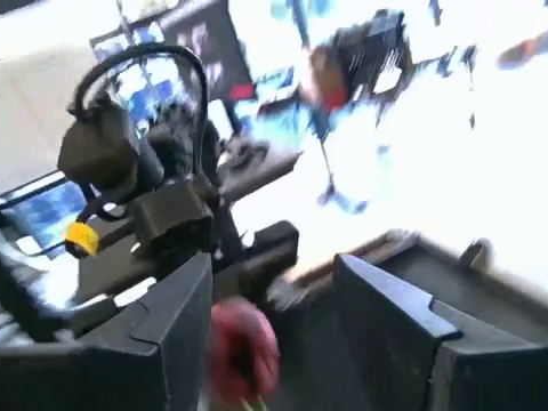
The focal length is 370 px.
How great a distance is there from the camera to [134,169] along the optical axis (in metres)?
0.279

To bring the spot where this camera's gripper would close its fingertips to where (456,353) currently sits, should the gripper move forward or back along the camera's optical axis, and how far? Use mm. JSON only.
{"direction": "back", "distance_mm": 51}

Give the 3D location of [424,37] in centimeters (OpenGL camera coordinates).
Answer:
(111.2, 125.7, -284.7)

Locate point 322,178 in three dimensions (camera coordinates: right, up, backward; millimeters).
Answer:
(413, 233, -3273)

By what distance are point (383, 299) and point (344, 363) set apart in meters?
0.601

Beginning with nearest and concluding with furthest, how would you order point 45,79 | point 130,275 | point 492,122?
point 130,275 → point 45,79 → point 492,122

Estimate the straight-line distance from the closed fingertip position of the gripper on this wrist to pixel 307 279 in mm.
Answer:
726

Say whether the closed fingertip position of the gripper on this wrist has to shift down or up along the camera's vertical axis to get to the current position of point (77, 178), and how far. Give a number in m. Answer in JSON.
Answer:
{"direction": "up", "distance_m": 0.039}

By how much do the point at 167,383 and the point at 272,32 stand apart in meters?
3.952

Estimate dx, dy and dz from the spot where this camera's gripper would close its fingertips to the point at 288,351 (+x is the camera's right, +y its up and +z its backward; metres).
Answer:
(0.022, -0.245, -0.566)

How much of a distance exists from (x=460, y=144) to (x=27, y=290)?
3.254 m

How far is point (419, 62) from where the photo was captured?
101.19 inches

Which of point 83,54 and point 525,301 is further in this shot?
point 83,54

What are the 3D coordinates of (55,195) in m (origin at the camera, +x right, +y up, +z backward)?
(-1.866, 0.083, -3.018)

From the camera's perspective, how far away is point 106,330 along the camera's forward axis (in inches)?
2.33

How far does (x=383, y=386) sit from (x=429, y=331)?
0.022 m

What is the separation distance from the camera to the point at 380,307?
79mm

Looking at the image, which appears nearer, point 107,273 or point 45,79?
point 107,273

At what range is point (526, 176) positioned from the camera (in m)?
2.469

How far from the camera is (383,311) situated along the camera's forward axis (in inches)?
3.11

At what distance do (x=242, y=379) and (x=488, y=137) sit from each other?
3.478 metres

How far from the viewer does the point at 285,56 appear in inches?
147.03

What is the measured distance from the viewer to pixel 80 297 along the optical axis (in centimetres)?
95.2

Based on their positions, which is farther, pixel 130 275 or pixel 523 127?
pixel 523 127

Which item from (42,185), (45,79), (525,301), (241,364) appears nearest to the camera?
(241,364)

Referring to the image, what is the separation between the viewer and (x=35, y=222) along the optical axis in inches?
118.15

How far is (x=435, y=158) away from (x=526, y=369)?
3.287 meters
